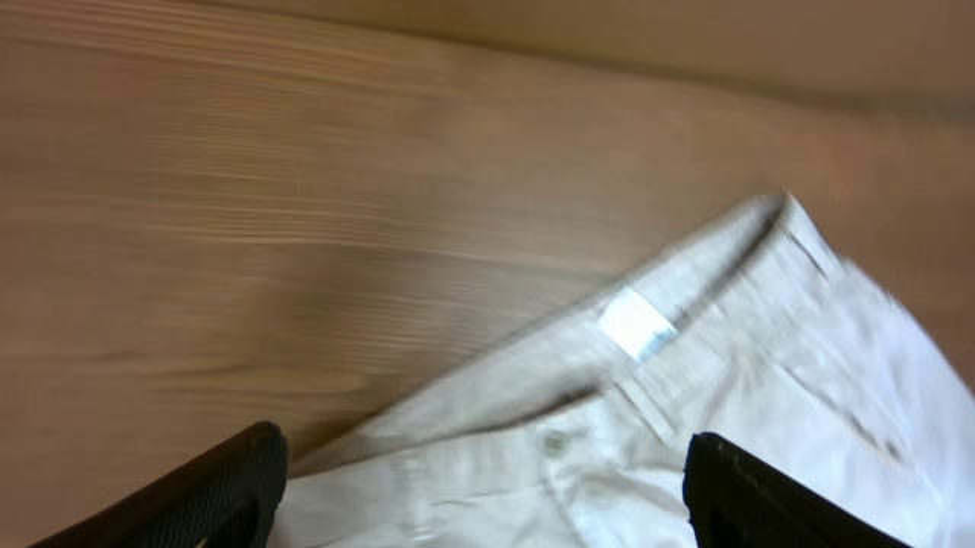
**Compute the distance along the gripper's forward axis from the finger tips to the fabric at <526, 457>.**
~174 millimeters

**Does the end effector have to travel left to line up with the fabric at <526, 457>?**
no

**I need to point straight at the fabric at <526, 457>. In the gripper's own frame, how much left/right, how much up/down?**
right 25 millimeters, down 184 millimeters

